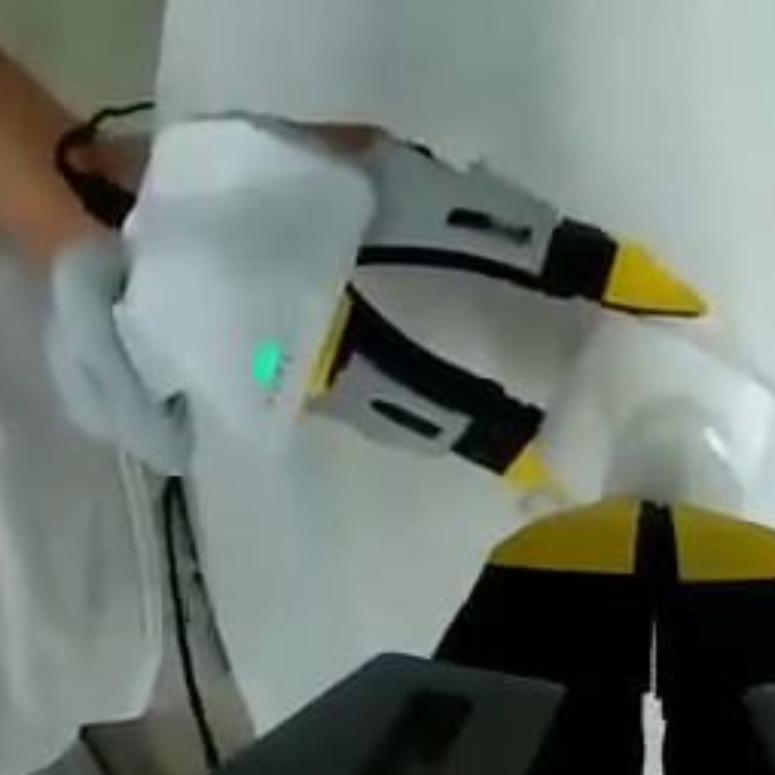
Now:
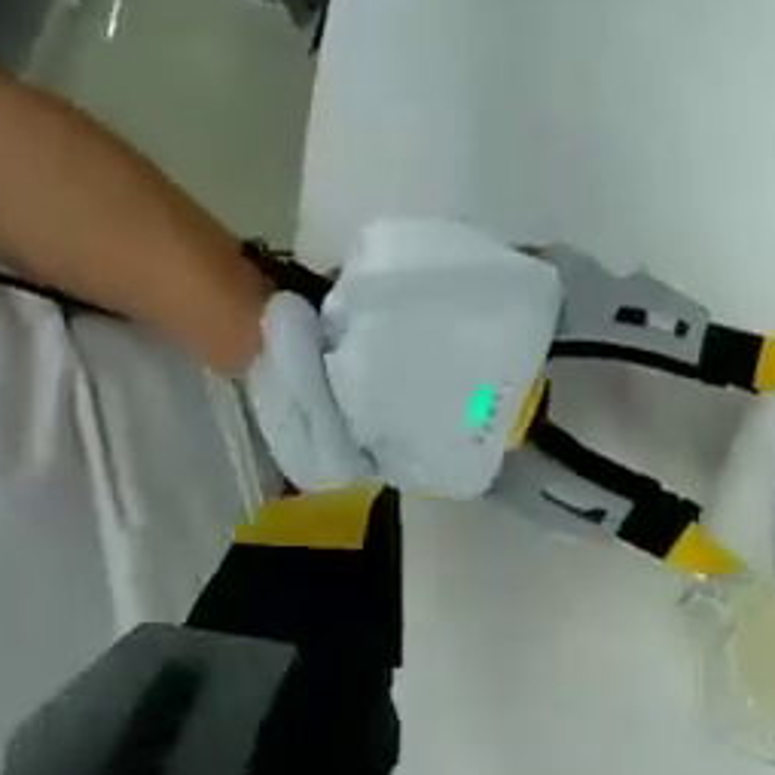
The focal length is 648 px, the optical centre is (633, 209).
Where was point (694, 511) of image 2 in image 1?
[536, 421]
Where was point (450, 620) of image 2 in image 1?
[312, 501]
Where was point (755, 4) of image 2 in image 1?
out of view
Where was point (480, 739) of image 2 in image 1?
[348, 620]
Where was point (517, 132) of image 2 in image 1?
out of view
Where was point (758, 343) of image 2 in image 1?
[611, 252]
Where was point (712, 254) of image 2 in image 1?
[588, 128]
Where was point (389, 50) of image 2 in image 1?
out of view
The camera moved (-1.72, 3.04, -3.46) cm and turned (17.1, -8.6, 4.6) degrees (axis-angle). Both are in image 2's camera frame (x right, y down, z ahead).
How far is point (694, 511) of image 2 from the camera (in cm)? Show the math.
Match in image 1: (536, 421)
Lens distortion: too large to triangulate
Depth ≈ 23.1 cm
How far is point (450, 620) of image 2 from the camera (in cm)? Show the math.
Match in image 1: (312, 501)
Lens distortion: too large to triangulate
Depth ≈ 29.2 cm
